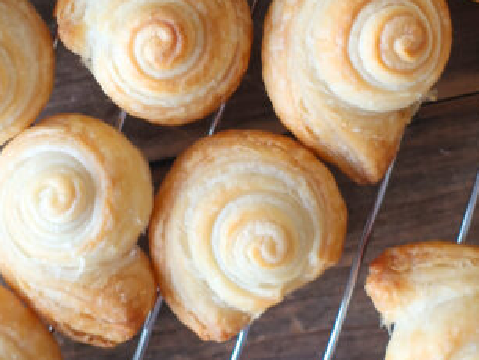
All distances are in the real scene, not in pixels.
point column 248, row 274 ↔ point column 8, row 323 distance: 5.5 centimetres
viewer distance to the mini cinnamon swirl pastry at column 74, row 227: 38.1 centimetres
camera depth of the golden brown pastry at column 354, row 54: 38.3 centimetres
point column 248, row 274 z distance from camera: 38.3 centimetres
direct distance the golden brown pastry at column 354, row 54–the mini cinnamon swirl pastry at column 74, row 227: 7.2 centimetres
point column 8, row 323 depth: 39.1 centimetres
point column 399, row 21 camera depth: 38.0 centimetres
